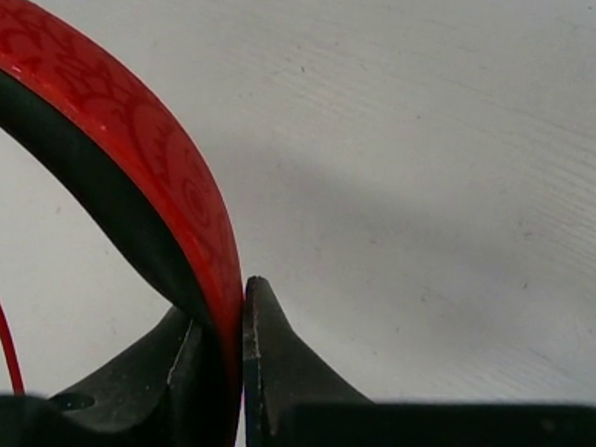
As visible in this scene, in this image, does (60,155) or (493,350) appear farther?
(493,350)

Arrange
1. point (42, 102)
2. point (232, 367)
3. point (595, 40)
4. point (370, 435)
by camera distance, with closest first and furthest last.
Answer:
point (370, 435) < point (42, 102) < point (232, 367) < point (595, 40)

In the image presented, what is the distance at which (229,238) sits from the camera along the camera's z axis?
0.116 metres

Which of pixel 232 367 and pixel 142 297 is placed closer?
pixel 232 367

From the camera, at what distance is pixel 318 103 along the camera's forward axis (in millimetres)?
344

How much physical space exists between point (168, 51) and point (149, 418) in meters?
0.376

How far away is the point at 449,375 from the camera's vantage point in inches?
11.59

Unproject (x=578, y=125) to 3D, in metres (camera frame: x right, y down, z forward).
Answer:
(0.123, -0.043, 0.273)

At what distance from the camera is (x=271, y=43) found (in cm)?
36.4

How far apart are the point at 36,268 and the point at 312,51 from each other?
286mm

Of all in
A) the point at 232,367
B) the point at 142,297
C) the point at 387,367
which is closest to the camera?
the point at 232,367

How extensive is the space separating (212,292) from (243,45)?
0.972ft

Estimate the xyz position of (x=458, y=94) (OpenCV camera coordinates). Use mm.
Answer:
(79, -64, 302)

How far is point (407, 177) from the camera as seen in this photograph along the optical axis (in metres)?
0.313

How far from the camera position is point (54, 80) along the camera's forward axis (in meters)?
0.089

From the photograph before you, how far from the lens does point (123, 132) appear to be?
9.4 cm

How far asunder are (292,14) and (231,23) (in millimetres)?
47

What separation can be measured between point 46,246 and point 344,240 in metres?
0.264

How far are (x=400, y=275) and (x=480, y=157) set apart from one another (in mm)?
70

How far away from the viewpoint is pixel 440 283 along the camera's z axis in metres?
0.300

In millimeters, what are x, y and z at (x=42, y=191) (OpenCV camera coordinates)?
(-208, -26, 475)

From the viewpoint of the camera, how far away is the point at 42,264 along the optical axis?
0.468 m

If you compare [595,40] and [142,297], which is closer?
[595,40]
